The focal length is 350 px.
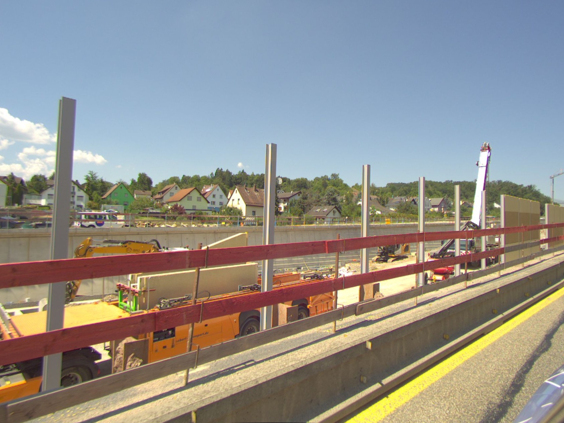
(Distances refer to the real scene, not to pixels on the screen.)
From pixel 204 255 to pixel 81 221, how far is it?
2120cm

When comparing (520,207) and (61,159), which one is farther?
(520,207)

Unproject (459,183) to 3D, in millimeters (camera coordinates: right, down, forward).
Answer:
(10253, -1574, 20387)

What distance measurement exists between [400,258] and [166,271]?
41738mm

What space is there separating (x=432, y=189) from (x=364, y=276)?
14.4 meters

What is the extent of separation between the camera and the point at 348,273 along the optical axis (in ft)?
110

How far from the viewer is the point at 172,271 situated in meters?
12.5

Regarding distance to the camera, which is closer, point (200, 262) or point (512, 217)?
point (200, 262)

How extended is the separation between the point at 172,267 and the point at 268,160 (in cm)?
564

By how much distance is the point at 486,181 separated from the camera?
41.7 metres

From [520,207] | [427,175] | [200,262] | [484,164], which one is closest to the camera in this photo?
[200,262]

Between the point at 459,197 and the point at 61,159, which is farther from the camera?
the point at 459,197

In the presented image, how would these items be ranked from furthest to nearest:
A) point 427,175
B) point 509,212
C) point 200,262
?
point 509,212
point 427,175
point 200,262

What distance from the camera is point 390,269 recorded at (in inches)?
1381

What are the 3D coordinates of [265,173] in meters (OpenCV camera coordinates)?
(-0.44, -1.00, 9.63)

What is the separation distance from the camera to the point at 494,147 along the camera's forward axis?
4467cm

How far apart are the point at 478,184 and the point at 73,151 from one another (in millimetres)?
45060

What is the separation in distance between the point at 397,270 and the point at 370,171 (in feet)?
76.4

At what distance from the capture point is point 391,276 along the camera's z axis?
2997cm

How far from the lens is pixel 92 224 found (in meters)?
29.9

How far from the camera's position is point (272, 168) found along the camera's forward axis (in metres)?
9.58

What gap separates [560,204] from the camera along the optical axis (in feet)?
152

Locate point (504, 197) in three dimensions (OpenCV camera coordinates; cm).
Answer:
(1727, -103, 2751)
